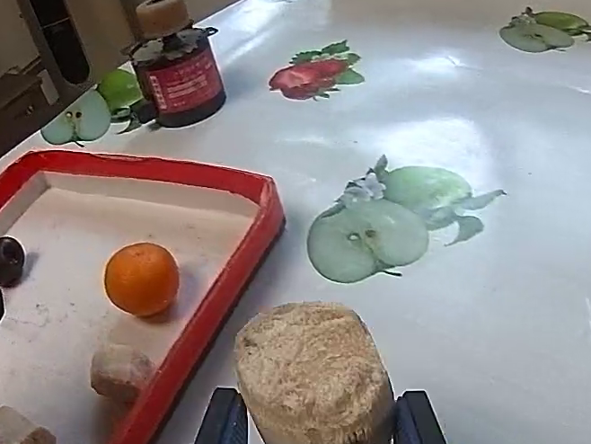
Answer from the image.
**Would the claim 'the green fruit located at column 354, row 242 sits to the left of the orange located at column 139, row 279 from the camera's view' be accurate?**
No.

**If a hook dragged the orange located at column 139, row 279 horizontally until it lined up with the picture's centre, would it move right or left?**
Right.

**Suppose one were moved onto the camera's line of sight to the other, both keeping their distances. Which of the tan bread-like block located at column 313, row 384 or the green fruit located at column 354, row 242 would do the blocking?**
The tan bread-like block.

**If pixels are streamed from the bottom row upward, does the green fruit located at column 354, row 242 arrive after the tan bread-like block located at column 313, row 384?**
Yes.

